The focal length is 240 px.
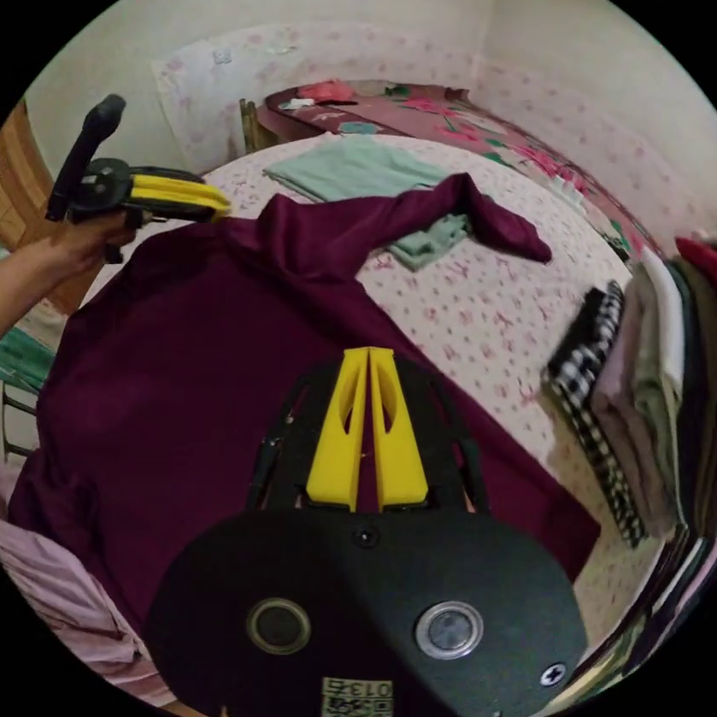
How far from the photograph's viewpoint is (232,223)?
276 millimetres

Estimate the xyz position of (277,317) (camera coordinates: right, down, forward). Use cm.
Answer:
(-8.2, -4.1, 23.2)

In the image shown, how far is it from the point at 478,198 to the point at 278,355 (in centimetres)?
34.1

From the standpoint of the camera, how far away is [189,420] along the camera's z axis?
19.0 cm

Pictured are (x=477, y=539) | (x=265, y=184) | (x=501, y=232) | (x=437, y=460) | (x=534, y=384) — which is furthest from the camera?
(x=265, y=184)

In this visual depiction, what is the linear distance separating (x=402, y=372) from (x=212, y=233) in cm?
34.2

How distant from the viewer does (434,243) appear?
280 mm

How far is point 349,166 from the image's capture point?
0.350 metres

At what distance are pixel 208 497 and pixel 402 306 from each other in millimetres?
272

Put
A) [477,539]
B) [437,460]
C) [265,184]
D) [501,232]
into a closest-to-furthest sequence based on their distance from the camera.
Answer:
[477,539] < [437,460] < [501,232] < [265,184]

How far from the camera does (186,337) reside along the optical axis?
8.65 inches

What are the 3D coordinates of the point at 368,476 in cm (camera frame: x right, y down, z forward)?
(0.8, 9.8, 18.5)

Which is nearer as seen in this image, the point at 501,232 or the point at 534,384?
the point at 534,384

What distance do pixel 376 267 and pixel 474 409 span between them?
0.640 ft

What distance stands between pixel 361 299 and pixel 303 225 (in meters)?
0.141

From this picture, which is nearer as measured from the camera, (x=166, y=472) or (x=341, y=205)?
(x=166, y=472)

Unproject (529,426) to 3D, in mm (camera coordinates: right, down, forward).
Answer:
(183, 74, 212)

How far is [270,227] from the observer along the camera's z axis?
10.23 inches

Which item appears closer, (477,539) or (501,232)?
(477,539)

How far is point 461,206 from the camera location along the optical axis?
0.938 ft

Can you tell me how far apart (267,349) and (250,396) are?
47 millimetres

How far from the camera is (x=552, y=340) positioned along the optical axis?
0.252 meters

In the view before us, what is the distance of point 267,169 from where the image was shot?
0.357 meters
